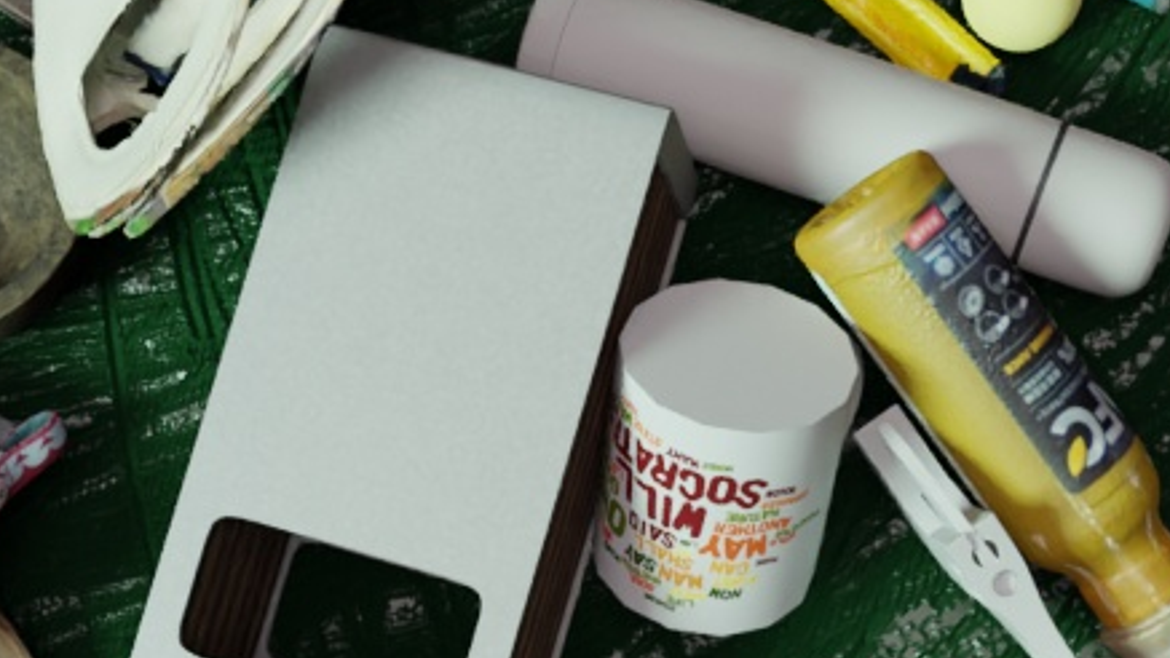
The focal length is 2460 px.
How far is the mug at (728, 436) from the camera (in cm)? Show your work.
Opposite edges: (725, 280), (725, 637)
True size ~ 11.8 cm
Size in the image = 637 - 280 = 357 px
Depth = focal length * true size / size in the image = 2460 * 11.8 / 357 = 81.3 cm
